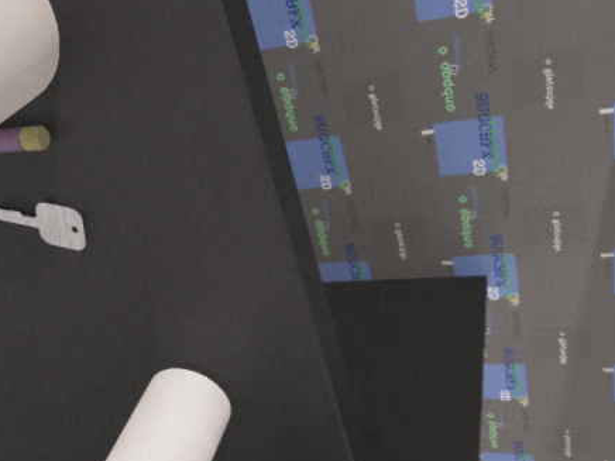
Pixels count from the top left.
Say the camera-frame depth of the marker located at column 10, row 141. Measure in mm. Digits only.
316
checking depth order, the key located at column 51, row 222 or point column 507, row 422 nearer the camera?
key located at column 51, row 222
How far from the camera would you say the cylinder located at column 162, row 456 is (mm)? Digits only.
343
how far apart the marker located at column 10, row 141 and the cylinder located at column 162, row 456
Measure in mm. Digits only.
171
